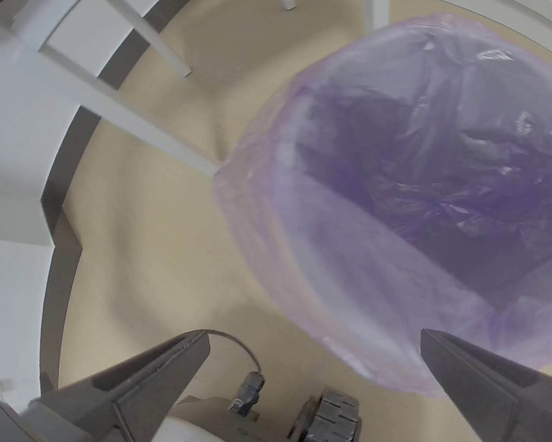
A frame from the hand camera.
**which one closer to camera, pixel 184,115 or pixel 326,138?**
pixel 326,138

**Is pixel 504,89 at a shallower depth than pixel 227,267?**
yes

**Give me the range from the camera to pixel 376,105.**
approx. 0.16 m

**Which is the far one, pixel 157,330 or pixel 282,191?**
pixel 157,330

